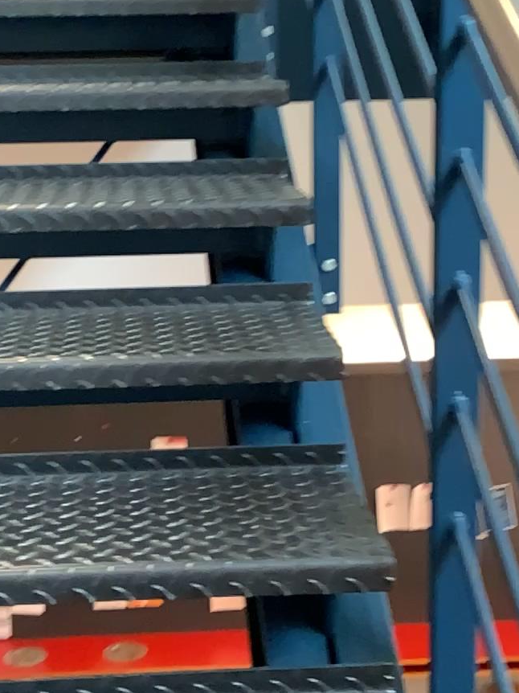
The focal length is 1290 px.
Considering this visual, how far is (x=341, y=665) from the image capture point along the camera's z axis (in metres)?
1.55

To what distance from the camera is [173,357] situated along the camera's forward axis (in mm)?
1729

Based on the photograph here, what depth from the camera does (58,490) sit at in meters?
1.63

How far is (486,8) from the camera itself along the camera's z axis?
801 millimetres

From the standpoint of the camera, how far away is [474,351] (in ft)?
4.69

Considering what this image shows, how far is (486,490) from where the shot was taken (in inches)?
56.6

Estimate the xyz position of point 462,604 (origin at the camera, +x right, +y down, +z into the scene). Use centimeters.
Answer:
(23, 29, 149)

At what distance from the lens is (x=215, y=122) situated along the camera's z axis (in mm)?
2282

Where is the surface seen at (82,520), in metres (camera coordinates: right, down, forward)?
(-0.21, 0.21, 1.55)

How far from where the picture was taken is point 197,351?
173 centimetres

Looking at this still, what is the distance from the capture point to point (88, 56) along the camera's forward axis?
2461 millimetres

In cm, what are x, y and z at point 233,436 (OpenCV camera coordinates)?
(-4, 12, 181)
